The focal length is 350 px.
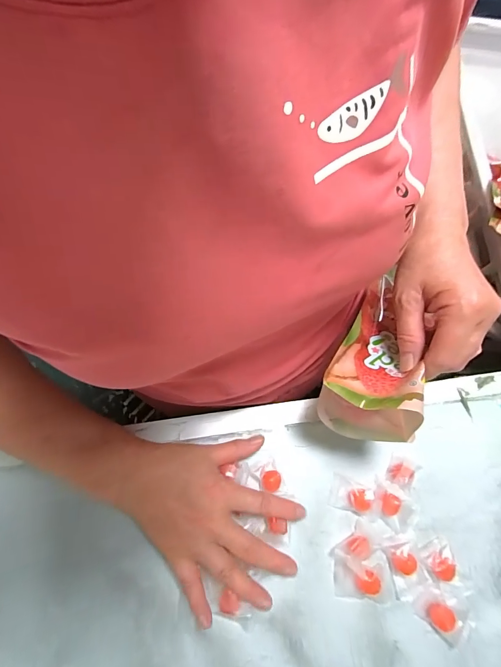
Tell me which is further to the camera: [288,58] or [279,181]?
[279,181]

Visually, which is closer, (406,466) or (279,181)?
(279,181)

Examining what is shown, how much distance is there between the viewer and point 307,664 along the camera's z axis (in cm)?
32.0

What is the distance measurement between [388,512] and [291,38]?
0.389m

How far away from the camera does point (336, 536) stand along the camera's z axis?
1.170ft

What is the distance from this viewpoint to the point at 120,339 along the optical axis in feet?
0.718

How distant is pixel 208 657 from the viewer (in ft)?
1.049

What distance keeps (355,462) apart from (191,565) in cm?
19.1

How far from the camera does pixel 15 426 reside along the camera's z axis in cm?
30.3

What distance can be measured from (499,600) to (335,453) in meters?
0.201

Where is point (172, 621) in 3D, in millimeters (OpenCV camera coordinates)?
(-73, 269, 330)

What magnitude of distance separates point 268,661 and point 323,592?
0.075 m

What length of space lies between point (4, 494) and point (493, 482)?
1.674 ft

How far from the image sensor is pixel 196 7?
12.2 centimetres

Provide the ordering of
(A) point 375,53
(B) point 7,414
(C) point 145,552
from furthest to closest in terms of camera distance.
1. (C) point 145,552
2. (B) point 7,414
3. (A) point 375,53

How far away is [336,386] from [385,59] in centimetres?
20.6

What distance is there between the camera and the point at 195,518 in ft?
1.013

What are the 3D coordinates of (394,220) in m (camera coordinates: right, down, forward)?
(0.089, -0.070, 0.218)

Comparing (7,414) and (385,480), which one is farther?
(385,480)

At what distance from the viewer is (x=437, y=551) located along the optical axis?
1.140 feet

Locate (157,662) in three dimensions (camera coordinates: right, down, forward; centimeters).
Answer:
(-8.3, 29.4, 31.6)

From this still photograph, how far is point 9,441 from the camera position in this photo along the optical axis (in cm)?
30.0

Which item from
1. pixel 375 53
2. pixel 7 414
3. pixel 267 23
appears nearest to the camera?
pixel 267 23
